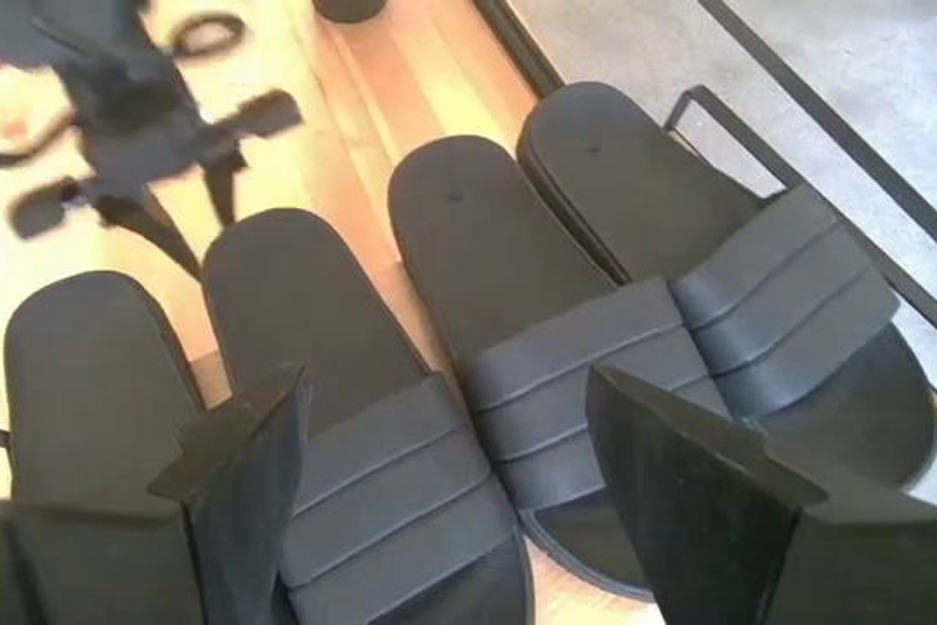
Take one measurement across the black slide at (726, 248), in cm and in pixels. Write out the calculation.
Actual span ≈ 23.7 cm
Endpoints: (577, 83), (926, 470)
Span in pixels = √((926 − 577)² + (470 − 83)²) = 521 px
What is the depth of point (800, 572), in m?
0.06
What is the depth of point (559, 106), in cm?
30.3
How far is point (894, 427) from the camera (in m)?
0.23
